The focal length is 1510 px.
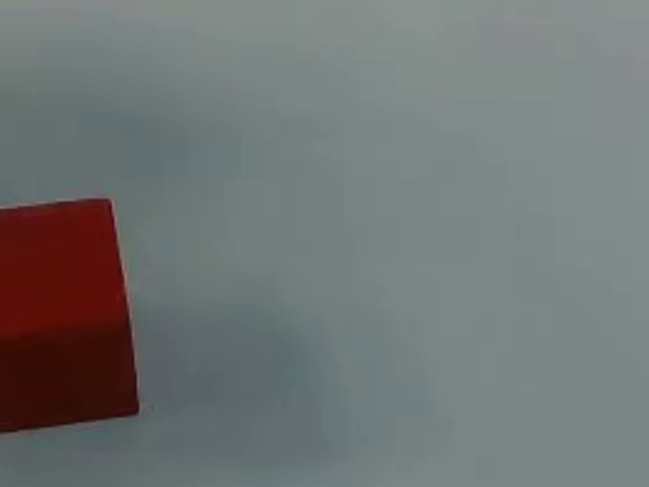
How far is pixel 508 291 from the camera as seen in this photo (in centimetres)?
49.5

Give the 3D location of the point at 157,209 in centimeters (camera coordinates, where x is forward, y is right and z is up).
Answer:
(51.3, -5.6, 1.2)

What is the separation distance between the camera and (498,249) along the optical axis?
19.94 inches

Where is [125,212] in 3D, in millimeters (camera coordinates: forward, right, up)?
(511, -67, 11)

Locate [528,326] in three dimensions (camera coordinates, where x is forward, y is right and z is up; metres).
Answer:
(0.486, 0.064, -0.026)

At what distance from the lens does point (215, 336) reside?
47.8 centimetres

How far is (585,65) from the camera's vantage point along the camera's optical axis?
56.7 cm

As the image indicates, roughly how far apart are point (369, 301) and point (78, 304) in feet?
0.35

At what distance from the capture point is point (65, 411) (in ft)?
1.47

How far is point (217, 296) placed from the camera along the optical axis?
48.8cm

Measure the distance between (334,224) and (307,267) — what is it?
0.069 ft

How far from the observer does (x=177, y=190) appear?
0.52m

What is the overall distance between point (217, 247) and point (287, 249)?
2.3cm

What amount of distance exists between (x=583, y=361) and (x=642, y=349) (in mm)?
20

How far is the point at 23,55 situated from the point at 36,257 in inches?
5.94

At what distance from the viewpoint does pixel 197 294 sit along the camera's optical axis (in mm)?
489

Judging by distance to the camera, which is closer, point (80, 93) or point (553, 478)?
point (553, 478)

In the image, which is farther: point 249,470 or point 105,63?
point 105,63

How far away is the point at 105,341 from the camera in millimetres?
428
